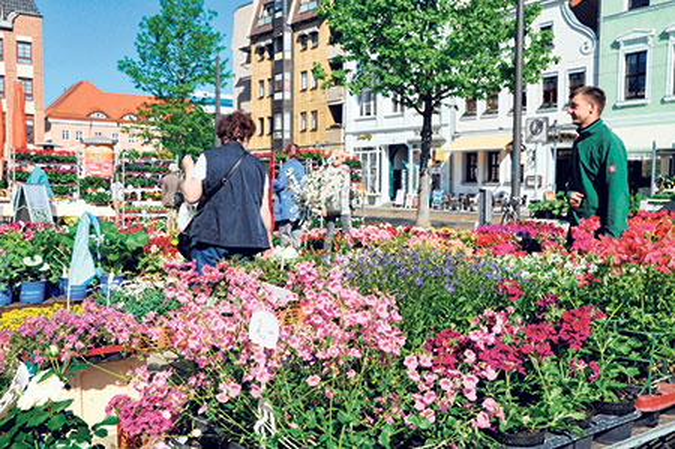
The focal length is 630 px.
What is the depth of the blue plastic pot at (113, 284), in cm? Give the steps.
Endpoints: (98, 281), (123, 281)
True size ≈ 21.1 cm
Size in pixels = 123 − 98 = 25 px
Distance from the camera = focal length × true size / size in pixels = 630 × 21.1 / 25 = 531.7 cm
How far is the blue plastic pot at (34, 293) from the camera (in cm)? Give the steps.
Endpoints: (19, 292), (45, 292)
True size ≈ 22.8 cm
Size in pixels = 45 − 19 = 26 px
Distance from the camera = focal length × true size / size in pixels = 630 × 22.8 / 26 = 552.5 cm
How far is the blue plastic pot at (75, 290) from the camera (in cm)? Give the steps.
Endpoints: (58, 283), (86, 294)
True size ≈ 25.3 cm
Size in pixels = √((86 − 58)² + (294 − 283)²) = 30 px
Distance from the camera = focal length × true size / size in pixels = 630 × 25.3 / 30 = 531.3 cm
